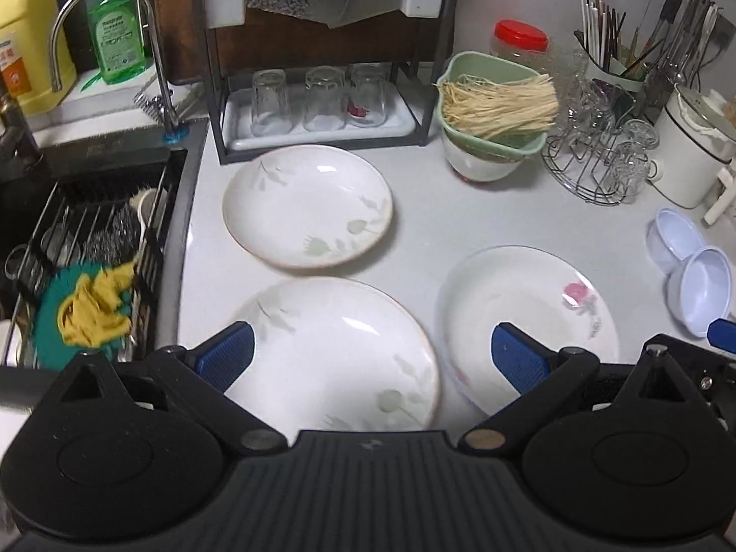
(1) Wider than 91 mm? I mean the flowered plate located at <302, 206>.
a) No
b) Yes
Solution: b)
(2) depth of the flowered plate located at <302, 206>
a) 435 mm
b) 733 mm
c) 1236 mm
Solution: a)
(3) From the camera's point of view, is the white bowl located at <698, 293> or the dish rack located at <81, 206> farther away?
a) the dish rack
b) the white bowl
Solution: a)
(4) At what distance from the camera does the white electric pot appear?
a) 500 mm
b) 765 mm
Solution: a)
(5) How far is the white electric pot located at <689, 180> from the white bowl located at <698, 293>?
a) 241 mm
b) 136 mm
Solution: a)
